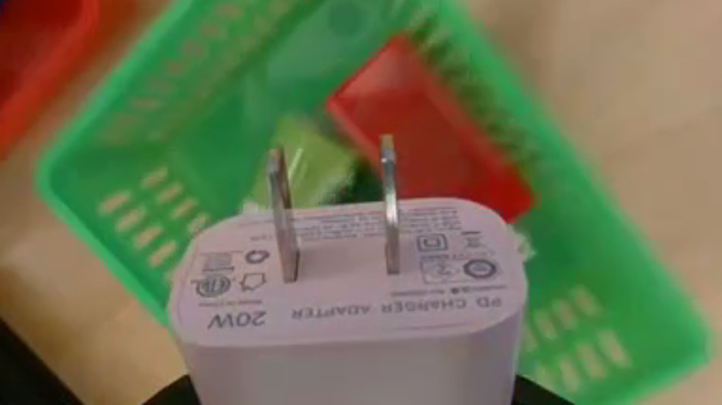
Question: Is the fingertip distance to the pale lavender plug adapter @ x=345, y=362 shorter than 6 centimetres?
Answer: yes

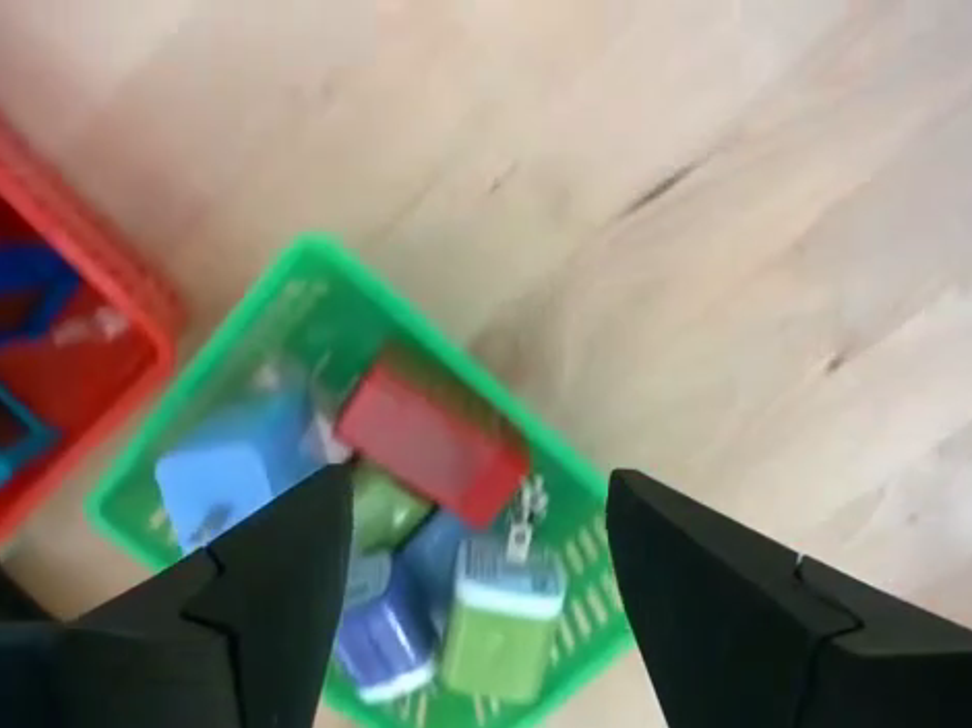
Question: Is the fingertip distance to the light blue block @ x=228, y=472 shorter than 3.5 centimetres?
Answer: no

